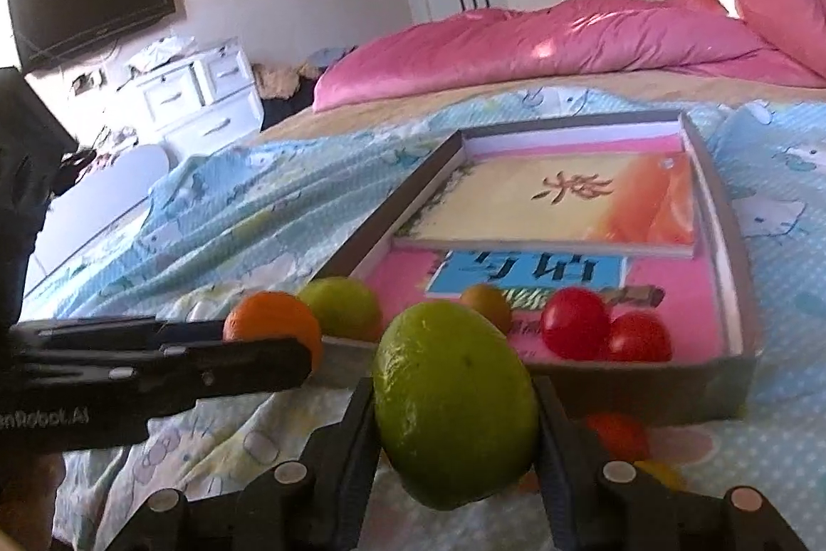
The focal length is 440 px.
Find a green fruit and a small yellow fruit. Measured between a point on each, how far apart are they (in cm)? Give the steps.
Green fruit: pixel (455, 402), depth ≈ 8.9 cm
Small yellow fruit: pixel (487, 299), depth ≈ 20.5 cm
Gap across the image ≈ 2.1 cm
Depth gap = 20.5 - 8.9 = 11.6 cm
Total distance = sqrt(gap across the image^2 + depth gap^2) = sqrt(2.1^2 + 11.6^2) = 11.8 cm
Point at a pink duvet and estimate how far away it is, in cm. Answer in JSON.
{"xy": [760, 16], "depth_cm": 47.0}
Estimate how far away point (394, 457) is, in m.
0.093
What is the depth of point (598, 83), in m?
0.612
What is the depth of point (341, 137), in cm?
61.7
